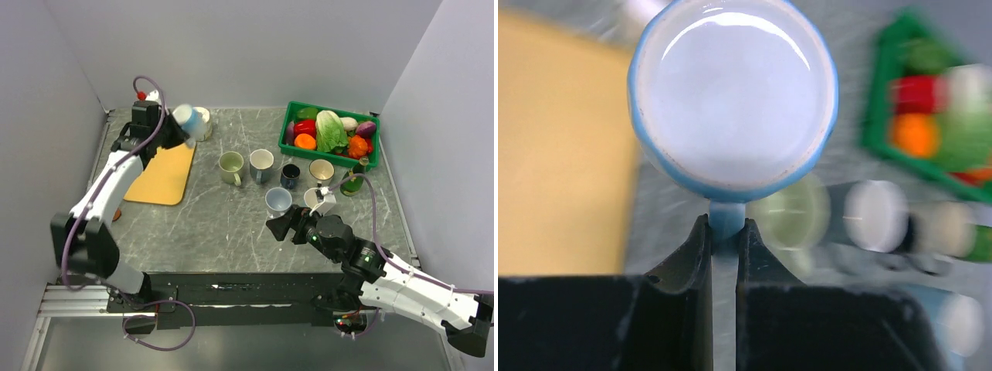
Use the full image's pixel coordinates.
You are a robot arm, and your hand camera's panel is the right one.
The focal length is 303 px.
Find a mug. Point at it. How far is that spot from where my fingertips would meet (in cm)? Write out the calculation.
Where the fingertips would meet: pixel (732, 223), depth ≈ 14.9 cm
Mug: pixel (733, 93), depth ≈ 10.4 cm
Forward = object depth - fingertip depth = 10.4 - 14.9 = -4.5 cm
Right of the fingertips ≈ 0.2 cm
Down from the fingertips ≈ -5.0 cm
Total distance = √(forward² + right² + down²) = √((-4.5)² + 0.2² + (-5.0)²) = 6.7 cm
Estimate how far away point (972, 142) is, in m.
0.485
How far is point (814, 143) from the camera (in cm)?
11.0
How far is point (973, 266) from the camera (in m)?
0.637
